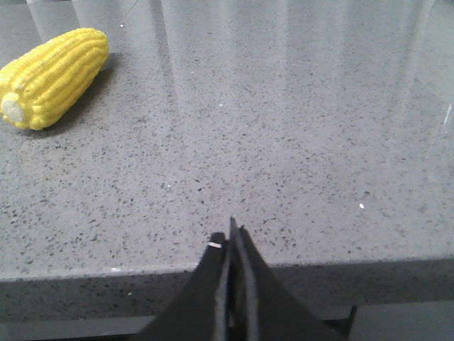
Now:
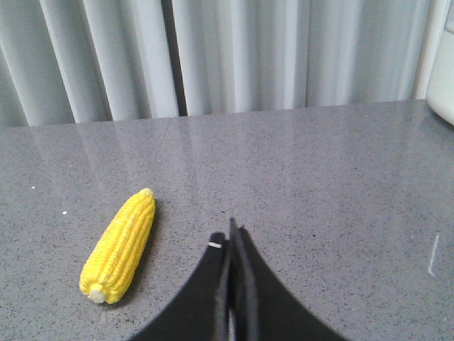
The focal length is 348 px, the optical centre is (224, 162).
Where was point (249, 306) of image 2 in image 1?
on the gripper
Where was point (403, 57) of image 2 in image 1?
out of view
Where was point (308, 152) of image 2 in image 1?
[305, 16]
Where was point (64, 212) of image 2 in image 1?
out of view
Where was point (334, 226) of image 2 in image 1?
[337, 67]
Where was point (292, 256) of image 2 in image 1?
[284, 91]
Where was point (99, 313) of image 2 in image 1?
[21, 142]
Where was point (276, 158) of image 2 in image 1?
[265, 21]
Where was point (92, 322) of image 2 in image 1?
[9, 149]
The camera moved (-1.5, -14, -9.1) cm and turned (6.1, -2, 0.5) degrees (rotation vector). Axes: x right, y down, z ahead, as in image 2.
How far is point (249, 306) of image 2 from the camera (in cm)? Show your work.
In image 1: it moves with the camera, so can't triangulate
Estimated depth ≈ 7.2 cm
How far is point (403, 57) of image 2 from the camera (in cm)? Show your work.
In image 1: out of view, so can't triangulate
Estimated depth ≈ 74.6 cm
